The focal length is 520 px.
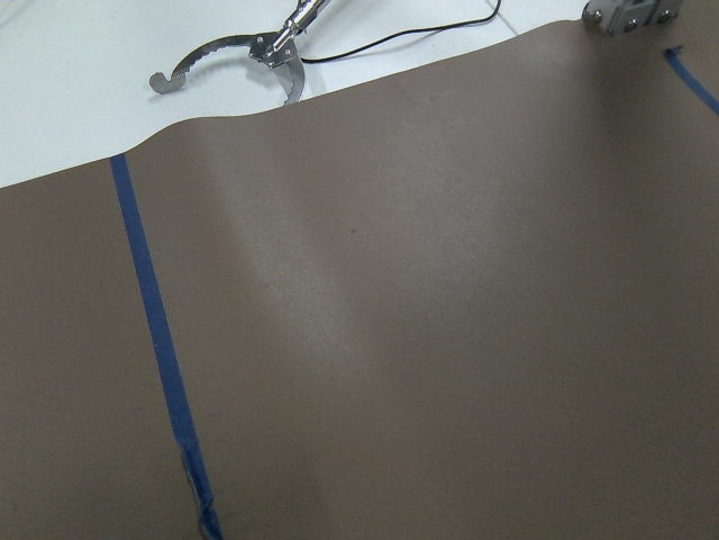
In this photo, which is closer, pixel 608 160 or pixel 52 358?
pixel 52 358

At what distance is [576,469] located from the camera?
0.25m

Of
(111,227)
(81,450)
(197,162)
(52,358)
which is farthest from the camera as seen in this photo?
(197,162)

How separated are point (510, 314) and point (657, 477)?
0.10 meters

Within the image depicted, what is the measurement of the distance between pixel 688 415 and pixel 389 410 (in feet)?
0.49

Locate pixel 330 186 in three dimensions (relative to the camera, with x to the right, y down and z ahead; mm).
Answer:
(-19, -55, 333)

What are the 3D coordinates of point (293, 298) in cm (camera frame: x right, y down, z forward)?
(-3.7, 1.4, 29.3)

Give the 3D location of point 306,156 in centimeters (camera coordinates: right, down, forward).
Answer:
(-3.6, -7.7, 34.6)

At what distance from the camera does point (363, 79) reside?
542 mm

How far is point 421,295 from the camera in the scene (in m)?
0.29

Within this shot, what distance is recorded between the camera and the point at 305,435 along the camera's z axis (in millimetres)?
256

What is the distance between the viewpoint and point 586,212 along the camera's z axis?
323 millimetres

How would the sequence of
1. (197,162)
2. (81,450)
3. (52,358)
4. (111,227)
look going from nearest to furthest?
1. (81,450)
2. (52,358)
3. (111,227)
4. (197,162)

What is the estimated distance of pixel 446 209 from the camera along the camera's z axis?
0.32 m

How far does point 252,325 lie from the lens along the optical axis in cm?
28.5

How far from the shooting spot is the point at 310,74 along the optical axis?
0.54 metres

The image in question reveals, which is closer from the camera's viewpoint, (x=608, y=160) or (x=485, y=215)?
(x=485, y=215)

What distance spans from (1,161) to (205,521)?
0.42 m

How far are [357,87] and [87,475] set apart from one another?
29.4 centimetres

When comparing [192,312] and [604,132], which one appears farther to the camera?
[604,132]

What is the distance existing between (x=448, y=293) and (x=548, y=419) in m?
0.08

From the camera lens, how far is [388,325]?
0.28 m

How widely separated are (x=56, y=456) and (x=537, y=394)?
239mm
